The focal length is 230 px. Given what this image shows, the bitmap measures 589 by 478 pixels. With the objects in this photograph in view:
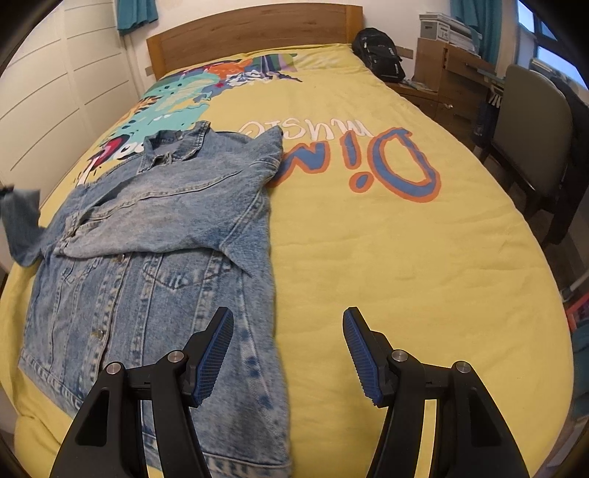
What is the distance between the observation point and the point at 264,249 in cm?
22.1

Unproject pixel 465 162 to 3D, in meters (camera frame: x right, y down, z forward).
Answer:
(0.355, -0.179, 0.335)

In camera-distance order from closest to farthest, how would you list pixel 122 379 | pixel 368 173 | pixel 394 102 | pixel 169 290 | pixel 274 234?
pixel 122 379, pixel 169 290, pixel 274 234, pixel 368 173, pixel 394 102

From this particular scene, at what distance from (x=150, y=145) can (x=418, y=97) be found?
148.6 cm

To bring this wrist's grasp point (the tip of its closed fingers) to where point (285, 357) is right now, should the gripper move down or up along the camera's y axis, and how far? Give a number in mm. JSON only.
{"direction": "down", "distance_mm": 50}

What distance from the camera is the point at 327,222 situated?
252 mm

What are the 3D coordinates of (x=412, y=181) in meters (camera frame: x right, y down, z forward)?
(0.180, -0.103, 0.291)

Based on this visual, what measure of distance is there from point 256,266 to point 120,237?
0.22 m

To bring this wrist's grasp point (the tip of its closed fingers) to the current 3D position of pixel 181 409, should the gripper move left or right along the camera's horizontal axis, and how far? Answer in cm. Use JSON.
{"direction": "left", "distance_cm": 3.3}

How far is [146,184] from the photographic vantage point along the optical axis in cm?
32.2

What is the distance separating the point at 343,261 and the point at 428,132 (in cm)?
44.0

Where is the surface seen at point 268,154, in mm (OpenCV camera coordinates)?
(-31, -135, 296)

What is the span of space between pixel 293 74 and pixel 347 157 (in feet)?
2.65

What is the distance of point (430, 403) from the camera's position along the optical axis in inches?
5.30

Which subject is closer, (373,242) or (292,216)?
(373,242)

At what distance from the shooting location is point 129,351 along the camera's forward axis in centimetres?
17.1

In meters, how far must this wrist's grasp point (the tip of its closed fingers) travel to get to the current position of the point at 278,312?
0.07

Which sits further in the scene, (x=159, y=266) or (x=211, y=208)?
(x=211, y=208)

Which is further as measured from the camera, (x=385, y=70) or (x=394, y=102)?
(x=385, y=70)

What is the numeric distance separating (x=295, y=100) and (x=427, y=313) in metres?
0.61

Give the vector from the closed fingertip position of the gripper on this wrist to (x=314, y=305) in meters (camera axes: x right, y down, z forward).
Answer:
(0.020, 0.012, 0.067)

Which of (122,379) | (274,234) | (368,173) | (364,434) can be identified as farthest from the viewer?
(368,173)

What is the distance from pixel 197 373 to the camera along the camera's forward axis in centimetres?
6.7

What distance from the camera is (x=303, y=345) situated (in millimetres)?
177

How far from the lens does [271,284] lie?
20.2 centimetres

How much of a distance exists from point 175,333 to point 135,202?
23.5 cm

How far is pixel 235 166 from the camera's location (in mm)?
315
